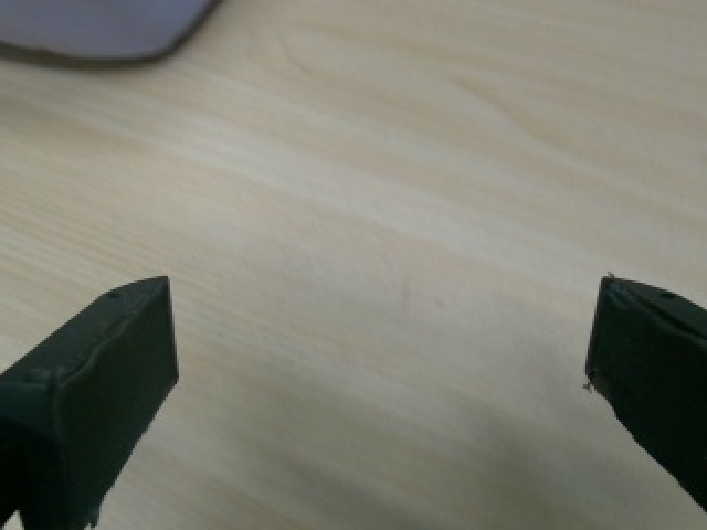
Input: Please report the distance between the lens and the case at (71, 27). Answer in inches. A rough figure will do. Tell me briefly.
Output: The estimated depth of the case at (71, 27) from the camera is 6 in.
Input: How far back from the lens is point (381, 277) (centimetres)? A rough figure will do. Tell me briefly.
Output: From the viewpoint of this photo, point (381, 277) is 14 cm away.
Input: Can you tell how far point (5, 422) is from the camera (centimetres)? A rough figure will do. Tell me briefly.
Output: From the viewpoint of this photo, point (5, 422) is 6 cm away.
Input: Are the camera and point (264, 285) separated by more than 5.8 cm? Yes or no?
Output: Yes.
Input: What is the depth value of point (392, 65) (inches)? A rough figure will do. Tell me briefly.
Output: The distance between the lens and point (392, 65) is 7 in.
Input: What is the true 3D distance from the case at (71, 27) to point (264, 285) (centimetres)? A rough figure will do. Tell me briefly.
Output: The actual distance between the case at (71, 27) and point (264, 285) is close to 11 cm.
